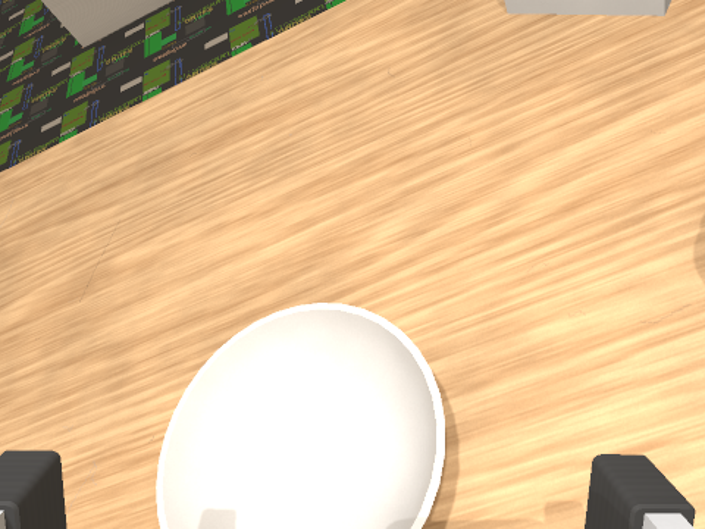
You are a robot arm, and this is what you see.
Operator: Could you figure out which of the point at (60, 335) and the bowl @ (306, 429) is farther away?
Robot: The point at (60, 335)
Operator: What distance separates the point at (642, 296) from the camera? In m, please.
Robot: Around 0.237 metres
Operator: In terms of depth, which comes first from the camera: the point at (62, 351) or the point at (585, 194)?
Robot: The point at (585, 194)
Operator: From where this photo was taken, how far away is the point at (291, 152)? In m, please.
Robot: Around 0.358 metres
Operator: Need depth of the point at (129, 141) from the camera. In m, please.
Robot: Around 0.428 metres
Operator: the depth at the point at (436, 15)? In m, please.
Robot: Around 0.372 metres
